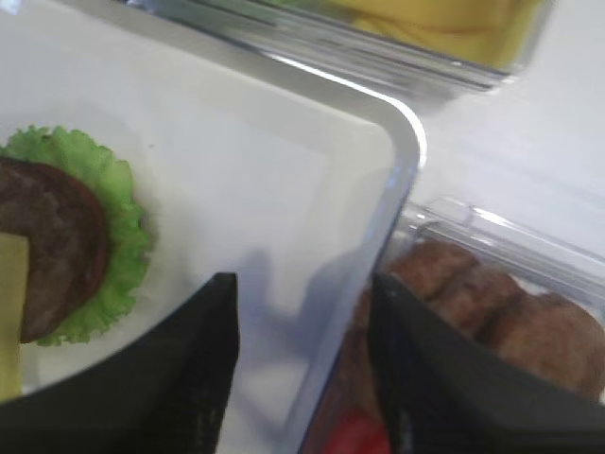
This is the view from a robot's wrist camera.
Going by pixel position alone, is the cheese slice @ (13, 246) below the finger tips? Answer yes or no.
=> no
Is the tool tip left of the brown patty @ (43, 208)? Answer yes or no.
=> no
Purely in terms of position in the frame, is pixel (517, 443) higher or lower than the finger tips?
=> lower
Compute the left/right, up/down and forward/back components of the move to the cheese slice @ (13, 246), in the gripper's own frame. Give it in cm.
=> left by 14.0 cm, down by 2.4 cm and forward by 10.5 cm
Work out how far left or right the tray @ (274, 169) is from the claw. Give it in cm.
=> left by 1.6 cm
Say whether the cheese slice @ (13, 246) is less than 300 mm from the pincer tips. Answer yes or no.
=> yes
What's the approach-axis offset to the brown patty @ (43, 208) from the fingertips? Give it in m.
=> 0.111 m
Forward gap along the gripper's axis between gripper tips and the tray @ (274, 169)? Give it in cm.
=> 14.8 cm
